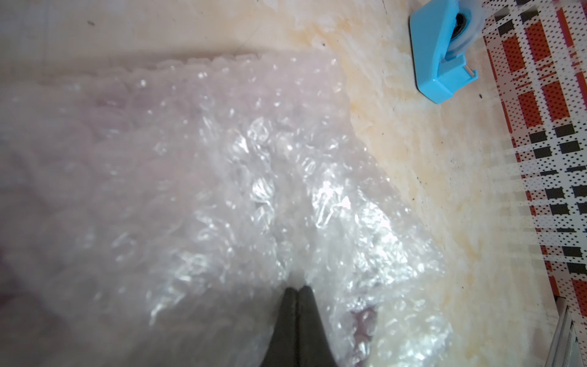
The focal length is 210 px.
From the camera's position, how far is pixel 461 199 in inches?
9.59

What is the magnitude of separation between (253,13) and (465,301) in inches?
11.90

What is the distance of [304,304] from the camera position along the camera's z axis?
0.080m

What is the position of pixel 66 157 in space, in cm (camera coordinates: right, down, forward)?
(-7.4, -0.7, 6.6)

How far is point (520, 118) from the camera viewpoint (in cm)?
41.9

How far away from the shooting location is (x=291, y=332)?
0.068 metres

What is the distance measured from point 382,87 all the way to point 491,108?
0.346m

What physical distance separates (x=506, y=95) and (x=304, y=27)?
1.741ft

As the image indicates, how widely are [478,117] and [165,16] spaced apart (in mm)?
418

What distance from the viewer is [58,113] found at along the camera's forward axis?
69 mm

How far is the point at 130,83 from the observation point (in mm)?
82

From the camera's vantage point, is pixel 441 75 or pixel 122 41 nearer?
pixel 122 41

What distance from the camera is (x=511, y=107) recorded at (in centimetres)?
42.8

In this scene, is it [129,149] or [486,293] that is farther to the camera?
[486,293]

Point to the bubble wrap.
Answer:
[254,175]

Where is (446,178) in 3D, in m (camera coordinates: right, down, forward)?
(0.170, -0.003, 0.230)

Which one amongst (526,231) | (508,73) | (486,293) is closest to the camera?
(486,293)

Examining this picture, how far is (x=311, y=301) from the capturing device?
83 millimetres
